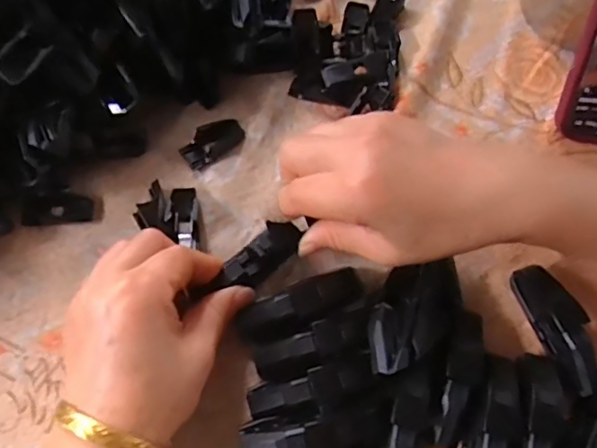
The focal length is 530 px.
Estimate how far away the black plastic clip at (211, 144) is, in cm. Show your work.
Opposite edges: (184, 160), (238, 121)
Actual size: about 4.2 cm
Size in pixels = sqrt((238 - 184)^2 + (160 - 121)^2) = 67 px
Depth = focal length * actual size / size in pixels = 530 * 4.2 / 67 = 33.2 cm
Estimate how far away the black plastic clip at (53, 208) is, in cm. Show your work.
Opposite edges: (22, 210), (94, 205)
Actual size: about 4.4 cm
Size in pixels = sqrt((94 - 22)^2 + (210 - 205)^2) = 72 px
Depth = focal length * actual size / size in pixels = 530 * 4.4 / 72 = 32.4 cm
